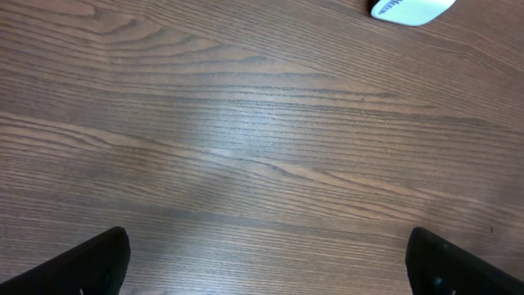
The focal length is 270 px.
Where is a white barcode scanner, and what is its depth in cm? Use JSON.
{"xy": [410, 12], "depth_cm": 32.8}
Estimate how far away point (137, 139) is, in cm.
28.2
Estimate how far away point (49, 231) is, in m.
0.263
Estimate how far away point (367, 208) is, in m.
0.354
